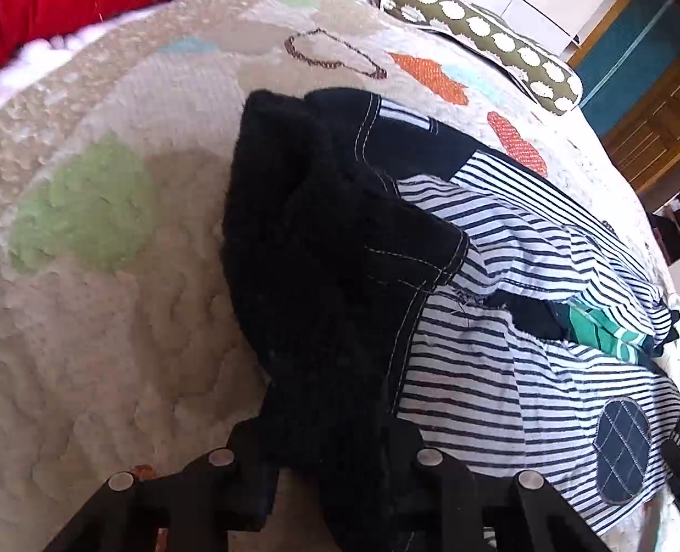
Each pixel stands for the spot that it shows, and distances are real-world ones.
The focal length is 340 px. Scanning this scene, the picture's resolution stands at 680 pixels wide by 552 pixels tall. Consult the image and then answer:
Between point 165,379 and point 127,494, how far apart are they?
5.4 centimetres

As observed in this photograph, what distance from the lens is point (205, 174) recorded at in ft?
0.51

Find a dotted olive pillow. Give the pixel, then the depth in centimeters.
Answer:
(476,39), 43.7 centimeters

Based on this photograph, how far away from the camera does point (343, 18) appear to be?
0.35 metres

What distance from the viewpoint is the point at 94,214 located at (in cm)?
12.4

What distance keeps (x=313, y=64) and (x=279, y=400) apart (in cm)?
26.6

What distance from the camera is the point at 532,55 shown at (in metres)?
0.42

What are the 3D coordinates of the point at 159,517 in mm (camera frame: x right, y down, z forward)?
(-44, 57, 57)

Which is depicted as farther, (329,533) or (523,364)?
(523,364)

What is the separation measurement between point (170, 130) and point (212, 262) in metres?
0.09

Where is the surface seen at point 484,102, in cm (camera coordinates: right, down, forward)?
(16.8, -20.4, 33.0)

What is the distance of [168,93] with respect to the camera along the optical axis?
0.567ft

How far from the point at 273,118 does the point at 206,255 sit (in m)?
0.07

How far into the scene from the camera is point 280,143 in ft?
0.44

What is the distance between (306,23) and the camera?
1.006ft

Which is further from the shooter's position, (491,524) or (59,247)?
(59,247)

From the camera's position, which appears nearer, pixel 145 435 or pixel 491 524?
pixel 491 524

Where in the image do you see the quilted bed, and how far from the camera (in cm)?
(69, 286), 10.5 cm

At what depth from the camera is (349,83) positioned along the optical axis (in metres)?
0.25
